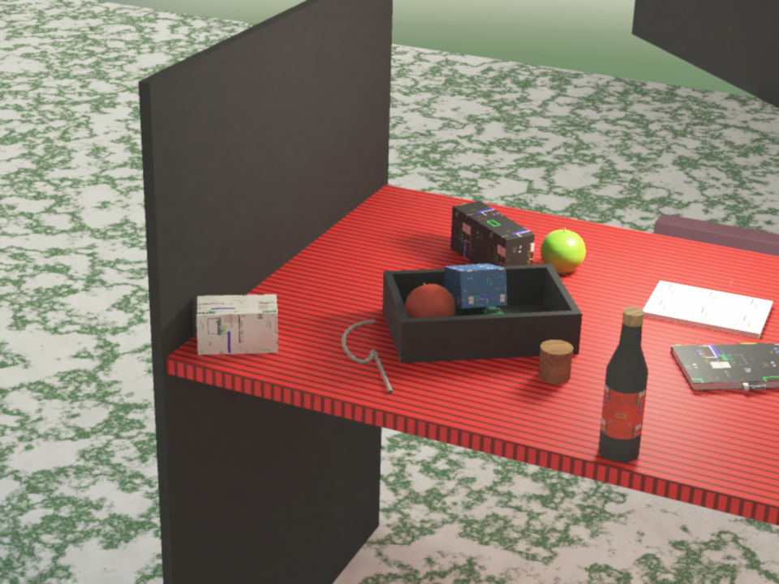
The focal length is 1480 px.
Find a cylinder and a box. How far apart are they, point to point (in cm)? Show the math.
Cylinder: at (555, 362), depth: about 234.4 cm
Box: at (237, 324), depth: about 240.4 cm
Offset across the image: about 51.4 cm
Depth offset = 240.4 - 234.4 = 6.0 cm
Total distance = sqrt(offset across the image^2 + depth offset^2) = sqrt(51.4^2 + 6.0^2) = 51.7 cm
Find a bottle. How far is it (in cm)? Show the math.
Location: (625, 392)
Edge pixels: (604, 382), (646, 386)
Apparent size = sqrt((646 - 604)^2 + (386 - 382)^2) = 42 px
Physical size: about 5.9 cm
Distance = focal length * physical size / apparent size = 1480 * 5.9 / 42 = 207.9 cm
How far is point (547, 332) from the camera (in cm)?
243.0
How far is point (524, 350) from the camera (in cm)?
243.8
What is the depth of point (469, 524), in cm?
353.6
